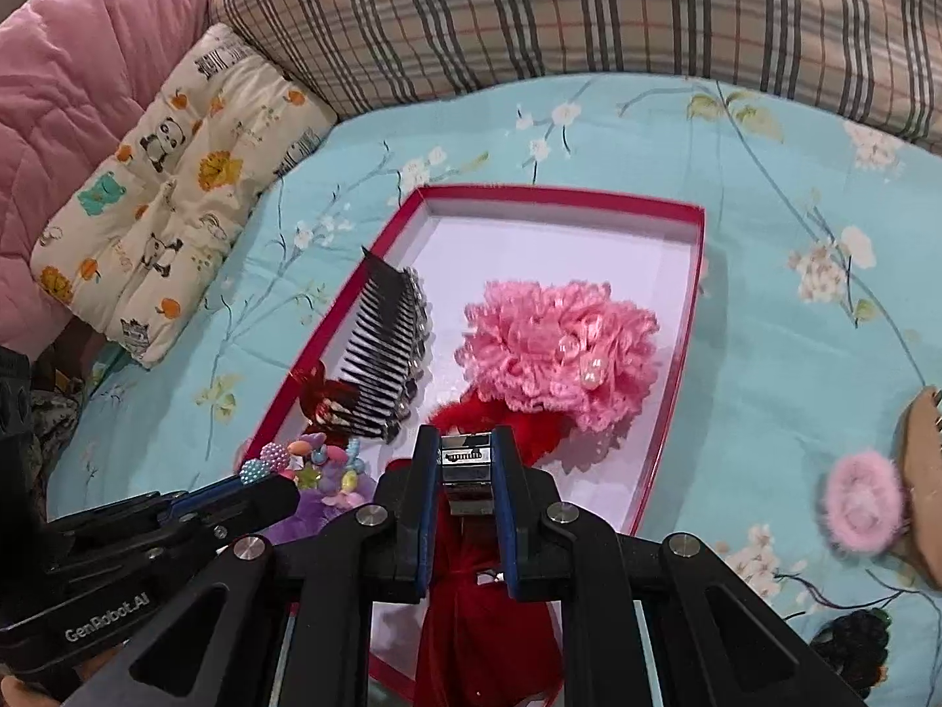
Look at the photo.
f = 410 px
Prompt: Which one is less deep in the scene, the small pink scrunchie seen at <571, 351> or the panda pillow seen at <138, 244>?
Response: the small pink scrunchie

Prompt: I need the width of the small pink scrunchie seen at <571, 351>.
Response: approx. 9.1 cm

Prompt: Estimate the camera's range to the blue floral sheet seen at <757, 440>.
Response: approx. 15.2 cm

